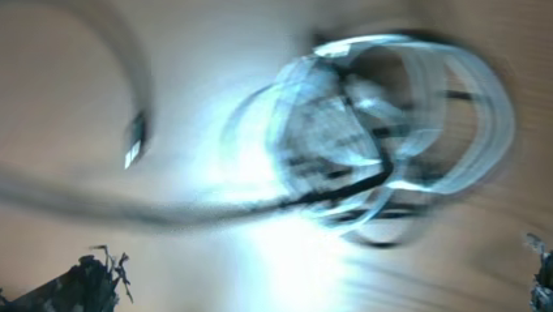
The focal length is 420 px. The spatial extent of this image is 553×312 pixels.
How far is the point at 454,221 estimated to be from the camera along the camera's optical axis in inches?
11.90

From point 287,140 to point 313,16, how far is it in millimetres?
89

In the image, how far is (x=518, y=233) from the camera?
294 millimetres

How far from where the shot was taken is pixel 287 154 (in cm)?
31.1

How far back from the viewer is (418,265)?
32.6 centimetres

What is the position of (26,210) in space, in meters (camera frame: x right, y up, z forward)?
(-0.218, -0.048, 0.392)

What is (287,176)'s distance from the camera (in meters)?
0.319

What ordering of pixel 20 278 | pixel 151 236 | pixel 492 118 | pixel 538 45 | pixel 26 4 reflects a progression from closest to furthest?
1. pixel 538 45
2. pixel 492 118
3. pixel 26 4
4. pixel 151 236
5. pixel 20 278

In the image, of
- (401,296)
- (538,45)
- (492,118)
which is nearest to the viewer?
(538,45)

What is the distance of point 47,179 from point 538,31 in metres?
0.384

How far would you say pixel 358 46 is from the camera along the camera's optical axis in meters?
0.267

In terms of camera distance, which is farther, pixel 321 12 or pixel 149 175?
pixel 149 175

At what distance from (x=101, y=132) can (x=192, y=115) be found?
79 millimetres

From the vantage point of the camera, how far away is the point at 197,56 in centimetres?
29.5

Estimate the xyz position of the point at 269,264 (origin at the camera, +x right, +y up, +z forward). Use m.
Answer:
(-0.005, -0.090, 0.357)

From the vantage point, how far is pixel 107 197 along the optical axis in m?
0.365

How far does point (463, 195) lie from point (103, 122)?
27.4 cm

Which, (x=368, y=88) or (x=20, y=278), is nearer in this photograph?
(x=368, y=88)

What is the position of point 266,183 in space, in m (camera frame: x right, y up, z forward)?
(-0.007, -0.021, 0.325)

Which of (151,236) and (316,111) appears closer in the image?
(316,111)

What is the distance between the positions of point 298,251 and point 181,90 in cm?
15.4

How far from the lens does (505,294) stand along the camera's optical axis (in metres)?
0.318

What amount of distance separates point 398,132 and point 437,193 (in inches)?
2.18
